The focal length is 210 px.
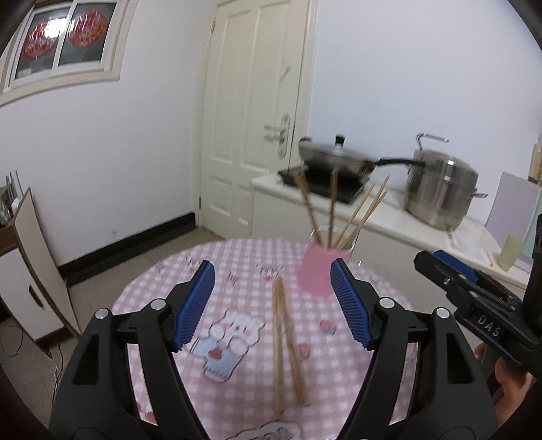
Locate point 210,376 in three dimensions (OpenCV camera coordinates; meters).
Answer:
(-0.081, 0.218, 0.198)

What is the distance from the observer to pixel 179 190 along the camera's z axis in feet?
5.425

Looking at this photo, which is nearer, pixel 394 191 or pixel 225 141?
pixel 394 191

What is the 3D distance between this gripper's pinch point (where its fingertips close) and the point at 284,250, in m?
0.363

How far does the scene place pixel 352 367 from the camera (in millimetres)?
223

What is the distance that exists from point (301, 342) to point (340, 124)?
961mm

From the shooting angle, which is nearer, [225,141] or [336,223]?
[336,223]

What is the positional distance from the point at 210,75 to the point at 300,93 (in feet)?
2.637

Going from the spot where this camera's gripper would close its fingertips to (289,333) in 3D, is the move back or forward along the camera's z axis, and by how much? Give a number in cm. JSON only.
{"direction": "forward", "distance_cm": 15.1}

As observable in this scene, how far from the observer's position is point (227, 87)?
1.259 meters

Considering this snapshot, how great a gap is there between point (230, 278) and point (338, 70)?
1034mm

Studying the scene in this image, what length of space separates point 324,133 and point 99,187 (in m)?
1.449

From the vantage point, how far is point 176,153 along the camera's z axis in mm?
1506

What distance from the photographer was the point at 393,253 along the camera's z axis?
1.679 ft

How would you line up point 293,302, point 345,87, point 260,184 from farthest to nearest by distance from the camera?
point 345,87 → point 260,184 → point 293,302

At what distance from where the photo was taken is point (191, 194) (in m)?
1.770

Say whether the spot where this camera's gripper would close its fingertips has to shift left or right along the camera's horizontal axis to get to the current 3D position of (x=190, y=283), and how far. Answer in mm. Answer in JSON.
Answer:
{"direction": "left", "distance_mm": 38}

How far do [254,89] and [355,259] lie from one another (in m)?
1.119

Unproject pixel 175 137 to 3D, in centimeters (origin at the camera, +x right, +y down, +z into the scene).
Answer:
(-76.3, -56.0, 144.7)

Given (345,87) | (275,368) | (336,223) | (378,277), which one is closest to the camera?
(275,368)

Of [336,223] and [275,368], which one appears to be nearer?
[275,368]

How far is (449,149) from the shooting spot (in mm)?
670

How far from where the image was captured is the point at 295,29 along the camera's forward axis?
34.30 inches

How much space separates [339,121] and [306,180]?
48.1 cm

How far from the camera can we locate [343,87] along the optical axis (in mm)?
869

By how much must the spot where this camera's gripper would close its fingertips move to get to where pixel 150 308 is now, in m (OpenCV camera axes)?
(-0.049, 0.005, -0.063)

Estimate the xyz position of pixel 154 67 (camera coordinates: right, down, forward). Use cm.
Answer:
(-83.9, -100.0, 105.2)
